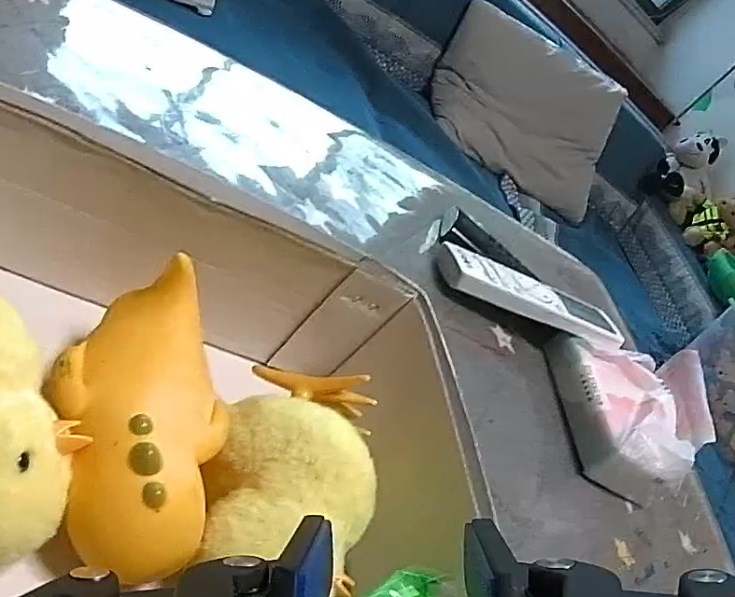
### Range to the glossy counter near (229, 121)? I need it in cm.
41.0

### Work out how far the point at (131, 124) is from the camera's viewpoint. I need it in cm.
34.4

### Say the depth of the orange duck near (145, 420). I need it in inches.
6.7

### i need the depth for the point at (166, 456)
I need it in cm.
17.0

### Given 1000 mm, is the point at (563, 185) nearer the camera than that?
No.

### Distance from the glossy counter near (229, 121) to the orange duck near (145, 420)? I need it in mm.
278

